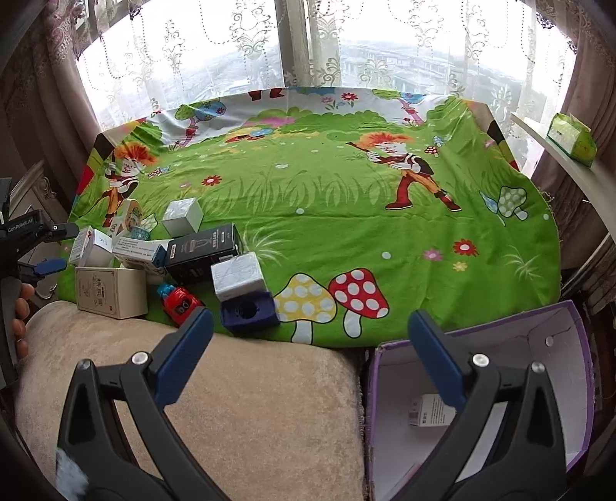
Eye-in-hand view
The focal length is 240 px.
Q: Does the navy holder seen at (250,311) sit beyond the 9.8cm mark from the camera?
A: yes
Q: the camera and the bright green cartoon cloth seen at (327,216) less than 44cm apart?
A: yes
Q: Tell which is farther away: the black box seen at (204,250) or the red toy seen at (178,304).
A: the black box
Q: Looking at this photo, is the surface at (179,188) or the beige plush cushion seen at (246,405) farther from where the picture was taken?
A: the surface at (179,188)
